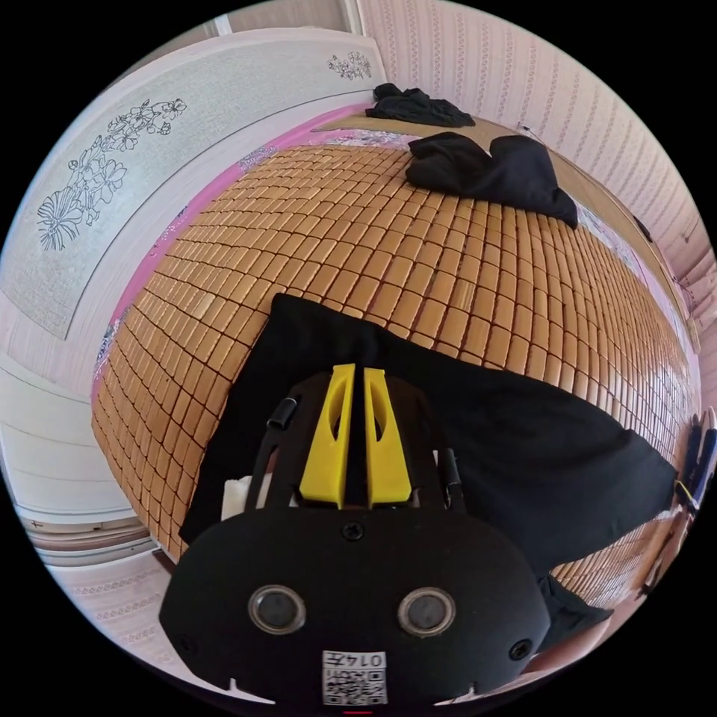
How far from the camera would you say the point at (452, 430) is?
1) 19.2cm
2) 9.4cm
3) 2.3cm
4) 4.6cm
1) 19.2cm
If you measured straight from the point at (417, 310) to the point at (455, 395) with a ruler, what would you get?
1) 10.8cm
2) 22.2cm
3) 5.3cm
1) 10.8cm
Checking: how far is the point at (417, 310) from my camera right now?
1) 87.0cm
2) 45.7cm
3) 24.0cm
3) 24.0cm
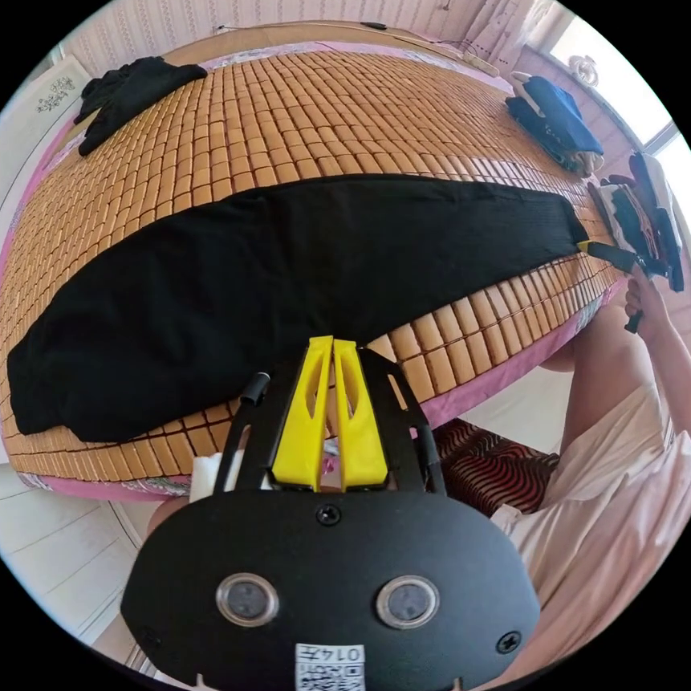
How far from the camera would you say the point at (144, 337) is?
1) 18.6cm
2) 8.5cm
1) 18.6cm
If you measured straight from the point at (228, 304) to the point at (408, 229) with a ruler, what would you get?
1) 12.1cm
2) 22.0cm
2) 22.0cm
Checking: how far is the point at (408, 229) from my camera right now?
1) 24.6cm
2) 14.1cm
1) 24.6cm
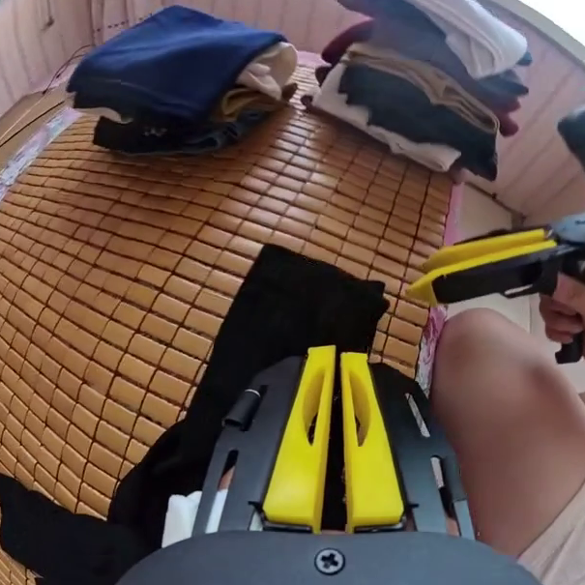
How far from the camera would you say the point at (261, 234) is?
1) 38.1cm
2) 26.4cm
1) 38.1cm
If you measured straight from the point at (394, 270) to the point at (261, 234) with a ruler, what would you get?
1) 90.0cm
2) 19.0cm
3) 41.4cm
2) 19.0cm
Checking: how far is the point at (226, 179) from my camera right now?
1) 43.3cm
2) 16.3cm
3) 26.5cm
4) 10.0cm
1) 43.3cm
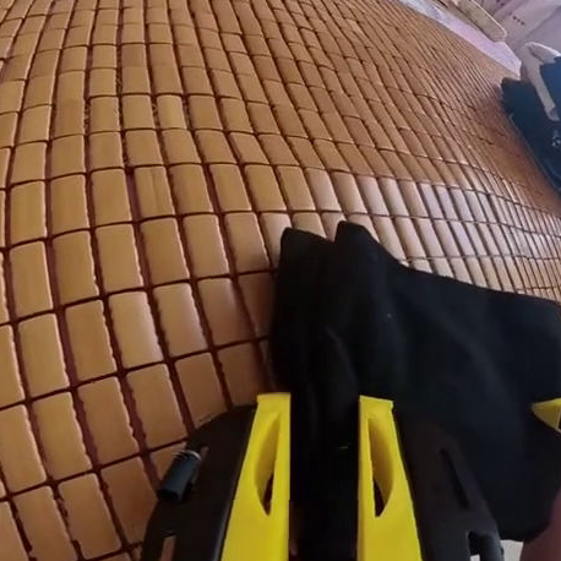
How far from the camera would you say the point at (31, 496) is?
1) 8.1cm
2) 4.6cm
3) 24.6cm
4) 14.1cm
4) 14.1cm
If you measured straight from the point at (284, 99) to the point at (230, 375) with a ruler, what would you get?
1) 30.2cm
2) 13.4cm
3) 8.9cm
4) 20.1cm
1) 30.2cm
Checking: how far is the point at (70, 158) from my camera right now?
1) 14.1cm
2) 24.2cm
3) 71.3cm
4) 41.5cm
2) 24.2cm
